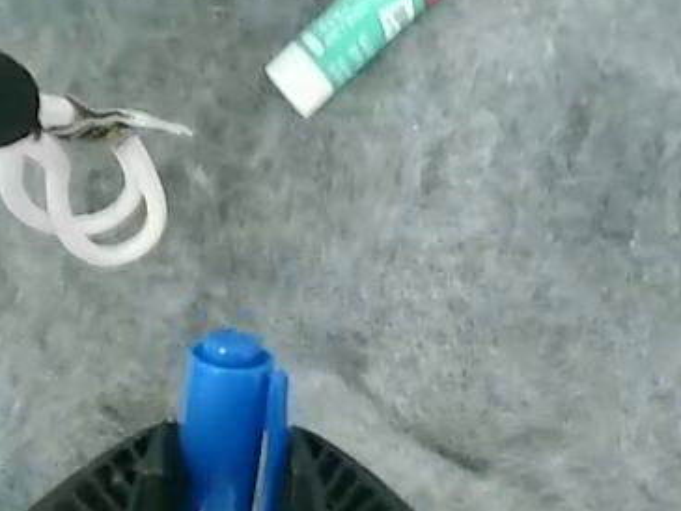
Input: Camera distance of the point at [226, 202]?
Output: 27.4cm
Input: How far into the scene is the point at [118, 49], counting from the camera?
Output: 28.2cm
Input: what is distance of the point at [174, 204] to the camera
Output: 27.6cm
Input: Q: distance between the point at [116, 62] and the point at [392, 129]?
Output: 9.5cm
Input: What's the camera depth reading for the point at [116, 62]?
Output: 28.1cm
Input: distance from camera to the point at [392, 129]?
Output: 27.0cm
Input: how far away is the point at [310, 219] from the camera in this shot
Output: 27.1cm
